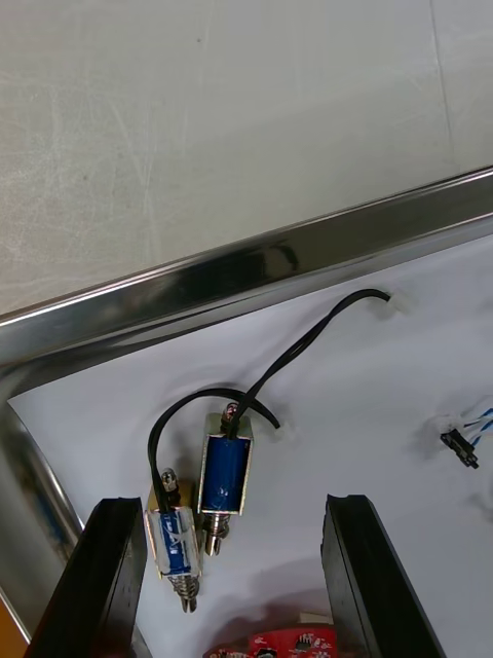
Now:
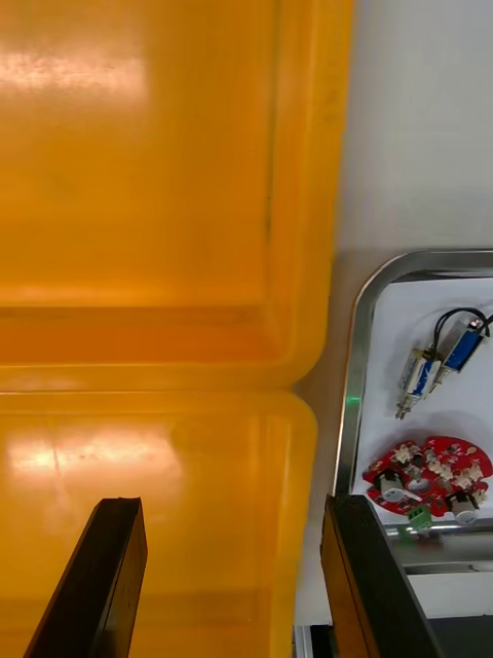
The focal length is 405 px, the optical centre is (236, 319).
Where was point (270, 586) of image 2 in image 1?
out of view
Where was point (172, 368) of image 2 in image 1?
out of view
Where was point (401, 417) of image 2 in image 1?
[191, 608]
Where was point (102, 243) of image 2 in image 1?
out of view
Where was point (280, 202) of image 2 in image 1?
out of view
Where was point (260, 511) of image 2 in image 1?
out of view
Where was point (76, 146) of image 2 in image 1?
out of view
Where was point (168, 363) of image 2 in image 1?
out of view
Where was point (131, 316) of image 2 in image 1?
out of view
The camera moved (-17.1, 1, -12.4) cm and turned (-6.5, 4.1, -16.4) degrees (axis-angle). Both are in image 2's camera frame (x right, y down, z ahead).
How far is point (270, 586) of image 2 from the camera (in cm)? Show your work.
Match in image 1: out of view, so can't triangulate
Depth by eye ~ 26.6 cm
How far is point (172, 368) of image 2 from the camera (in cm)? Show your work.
Match in image 1: out of view, so can't triangulate
Depth by eye ~ 19.3 cm
